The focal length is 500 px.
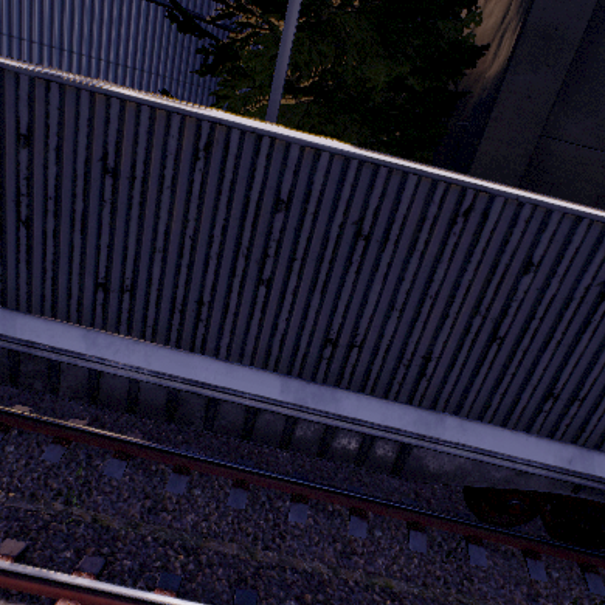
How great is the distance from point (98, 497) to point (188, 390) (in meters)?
1.68

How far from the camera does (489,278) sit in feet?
16.8

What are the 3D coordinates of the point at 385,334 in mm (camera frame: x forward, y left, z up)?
(5332, -870, -366)

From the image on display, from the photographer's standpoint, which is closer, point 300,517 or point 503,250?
point 503,250

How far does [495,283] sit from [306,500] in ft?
11.1

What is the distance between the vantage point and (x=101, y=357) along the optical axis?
17.3 feet

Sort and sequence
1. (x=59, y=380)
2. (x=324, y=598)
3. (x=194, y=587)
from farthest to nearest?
(x=59, y=380) → (x=324, y=598) → (x=194, y=587)

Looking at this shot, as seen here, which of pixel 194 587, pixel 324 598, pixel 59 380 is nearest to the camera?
pixel 194 587

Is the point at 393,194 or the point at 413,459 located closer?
the point at 393,194

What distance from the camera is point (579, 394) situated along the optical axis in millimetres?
5511

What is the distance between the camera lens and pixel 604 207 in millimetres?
9540

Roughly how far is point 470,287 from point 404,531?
10.5 ft

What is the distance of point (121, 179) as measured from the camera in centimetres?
491

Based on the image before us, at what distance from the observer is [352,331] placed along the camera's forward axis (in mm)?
5352

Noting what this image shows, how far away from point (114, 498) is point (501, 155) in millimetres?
8176

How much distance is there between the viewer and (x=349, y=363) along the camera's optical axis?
545cm

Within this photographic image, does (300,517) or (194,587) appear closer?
(194,587)

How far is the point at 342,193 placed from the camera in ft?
16.0

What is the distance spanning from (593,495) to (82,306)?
629 cm

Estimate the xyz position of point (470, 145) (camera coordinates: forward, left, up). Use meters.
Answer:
(9.33, -2.94, 2.70)

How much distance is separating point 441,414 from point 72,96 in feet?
16.1

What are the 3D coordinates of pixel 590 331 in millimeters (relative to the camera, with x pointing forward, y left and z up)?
(5274, -2943, -329)

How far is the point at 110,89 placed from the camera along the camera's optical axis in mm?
4997
